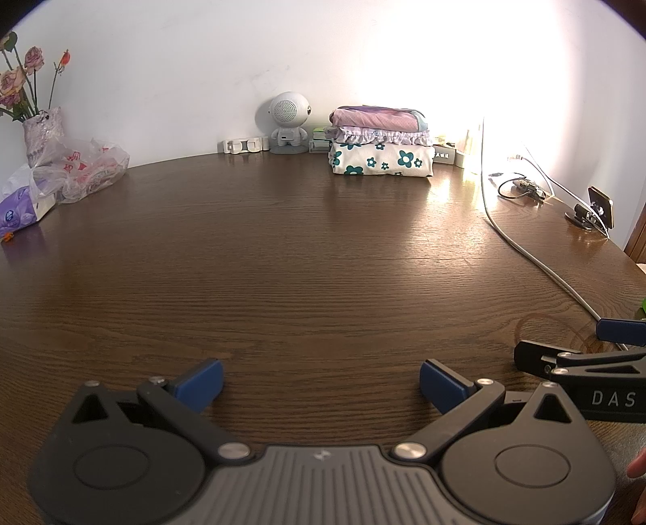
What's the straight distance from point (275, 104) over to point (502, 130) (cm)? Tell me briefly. About 58.0 centimeters, straight-line.
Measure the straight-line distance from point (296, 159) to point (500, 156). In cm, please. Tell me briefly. approx 46.9 centimeters
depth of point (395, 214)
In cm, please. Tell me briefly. 35.4 centimeters from the camera.
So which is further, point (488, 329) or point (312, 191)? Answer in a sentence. Point (312, 191) sits farther back.
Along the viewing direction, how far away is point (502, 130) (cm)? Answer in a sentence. It's roughly 60.3 centimeters from the lens.
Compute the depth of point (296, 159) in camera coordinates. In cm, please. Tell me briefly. About 55.5 centimeters.
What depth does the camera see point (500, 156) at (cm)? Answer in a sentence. The camera is 55.8 centimeters from point (500, 156).
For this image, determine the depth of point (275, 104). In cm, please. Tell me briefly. Depth: 54.8 centimeters.
